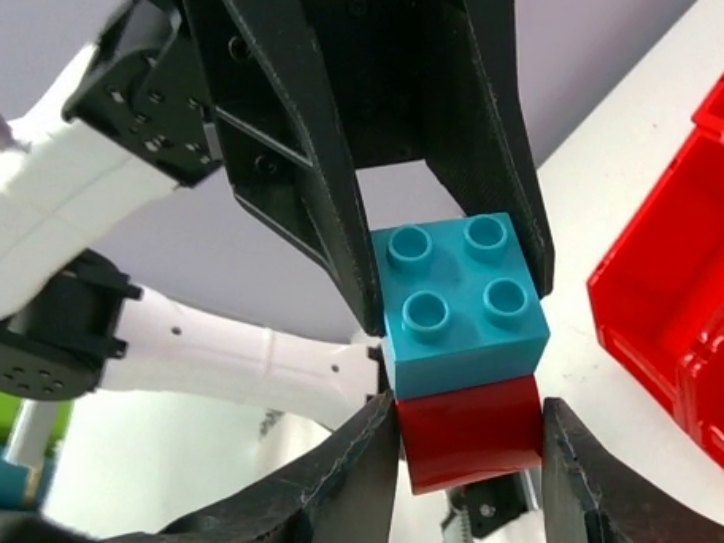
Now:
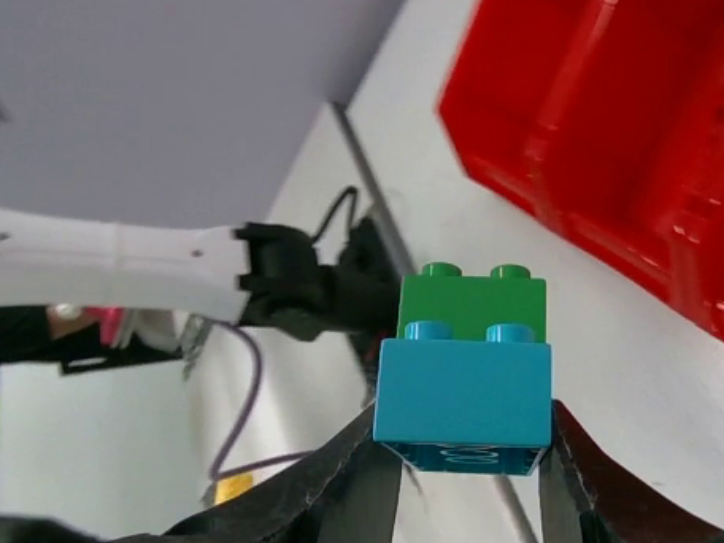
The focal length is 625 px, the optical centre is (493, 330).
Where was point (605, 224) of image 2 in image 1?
out of view
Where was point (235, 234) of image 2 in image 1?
[370, 353]
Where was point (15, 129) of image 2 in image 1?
[179, 209]
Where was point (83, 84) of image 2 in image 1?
hidden
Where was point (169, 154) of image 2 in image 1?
hidden
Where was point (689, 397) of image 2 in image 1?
out of view
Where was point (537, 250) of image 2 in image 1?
[659, 433]
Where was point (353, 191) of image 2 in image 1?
hidden
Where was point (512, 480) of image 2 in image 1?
out of view
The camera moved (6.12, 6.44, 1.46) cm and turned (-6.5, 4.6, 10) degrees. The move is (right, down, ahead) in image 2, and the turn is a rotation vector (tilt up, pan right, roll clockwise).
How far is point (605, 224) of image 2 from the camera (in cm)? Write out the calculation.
Match in image 1: out of view, so can't triangulate
Estimated depth ~ 38.1 cm
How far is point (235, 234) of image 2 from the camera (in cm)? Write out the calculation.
Match in image 1: (370, 353)
Lens distortion: small
With the camera's turn undone = (370, 353) rotated by (6.5, -4.6, -10) degrees = (317, 308)
Parallax in x = 317 - 235 = 82 px
Pixels from centre = 317 - 493 = -176 px
Depth = (focal length * move right - pixels from centre * move ahead) / parallax = (625 * 6.12 - (-176) * 1.46) / 82 = (3825 - (-256.96)) / 82 = 4081.96 / 82 = 49.8 cm
